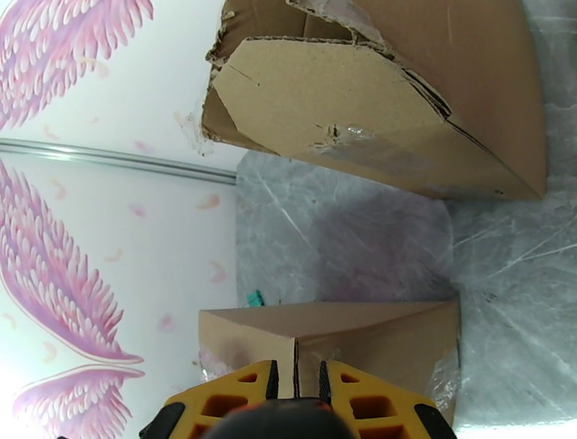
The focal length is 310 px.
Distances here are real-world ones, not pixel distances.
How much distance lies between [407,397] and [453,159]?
116 millimetres

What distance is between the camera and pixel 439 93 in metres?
0.087

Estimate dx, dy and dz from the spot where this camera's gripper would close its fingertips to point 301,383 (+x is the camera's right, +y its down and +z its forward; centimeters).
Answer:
(-0.1, 2.2, 3.0)

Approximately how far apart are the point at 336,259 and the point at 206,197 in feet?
1.729

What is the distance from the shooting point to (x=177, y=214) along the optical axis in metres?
0.761

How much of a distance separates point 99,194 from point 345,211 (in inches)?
25.19

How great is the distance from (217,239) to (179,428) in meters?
0.769

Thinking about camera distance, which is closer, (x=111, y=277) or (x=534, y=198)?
(x=534, y=198)

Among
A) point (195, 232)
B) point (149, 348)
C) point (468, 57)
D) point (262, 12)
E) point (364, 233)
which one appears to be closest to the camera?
point (468, 57)

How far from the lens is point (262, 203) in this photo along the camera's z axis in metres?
0.632

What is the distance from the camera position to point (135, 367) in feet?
1.912

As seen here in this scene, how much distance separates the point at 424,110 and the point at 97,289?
29.80 inches

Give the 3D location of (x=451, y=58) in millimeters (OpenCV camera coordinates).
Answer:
(57, -60, 89)

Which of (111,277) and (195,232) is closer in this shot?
(111,277)

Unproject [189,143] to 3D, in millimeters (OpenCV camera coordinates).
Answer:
(-270, -191, 706)

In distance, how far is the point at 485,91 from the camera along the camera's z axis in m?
0.104

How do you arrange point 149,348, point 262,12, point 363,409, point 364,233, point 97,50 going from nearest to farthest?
point 363,409 < point 262,12 < point 364,233 < point 97,50 < point 149,348

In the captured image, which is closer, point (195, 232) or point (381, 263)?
point (381, 263)

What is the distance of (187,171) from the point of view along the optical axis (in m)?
0.789

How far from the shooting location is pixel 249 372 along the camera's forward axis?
78 mm

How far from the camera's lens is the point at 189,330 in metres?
0.682

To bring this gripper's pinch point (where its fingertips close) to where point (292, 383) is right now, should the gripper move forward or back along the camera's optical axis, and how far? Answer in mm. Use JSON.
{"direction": "forward", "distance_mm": 30}

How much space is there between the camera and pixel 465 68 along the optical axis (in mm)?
94

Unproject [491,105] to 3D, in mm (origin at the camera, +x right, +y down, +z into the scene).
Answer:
(88, -52, 108)

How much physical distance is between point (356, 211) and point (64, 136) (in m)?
0.744

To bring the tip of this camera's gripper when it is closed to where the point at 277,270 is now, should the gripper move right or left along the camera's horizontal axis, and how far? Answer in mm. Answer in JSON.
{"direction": "left", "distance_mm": 39}

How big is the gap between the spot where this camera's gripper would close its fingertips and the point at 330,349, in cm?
4.5
